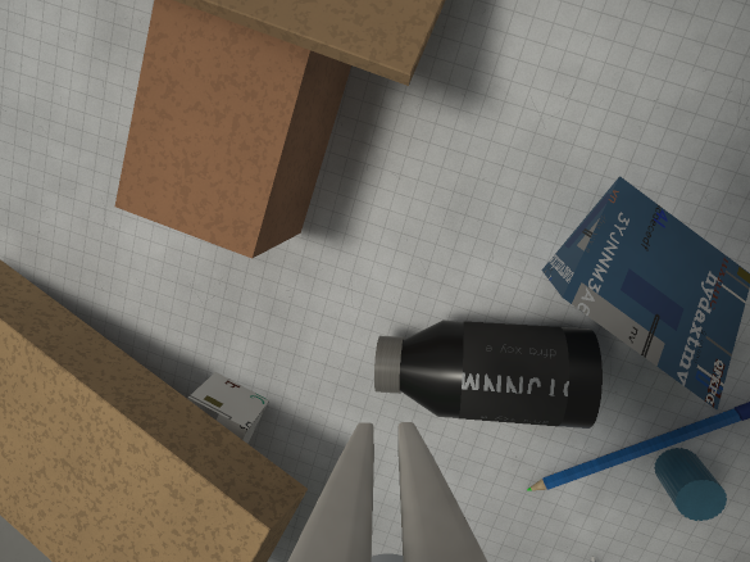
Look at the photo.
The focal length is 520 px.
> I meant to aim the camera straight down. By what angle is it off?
roughly 16 degrees
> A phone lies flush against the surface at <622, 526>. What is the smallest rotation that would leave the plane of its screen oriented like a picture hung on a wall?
roughly 90 degrees
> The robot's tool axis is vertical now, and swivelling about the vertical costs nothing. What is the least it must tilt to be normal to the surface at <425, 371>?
roughly 34 degrees
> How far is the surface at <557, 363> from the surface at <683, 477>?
roughly 4in
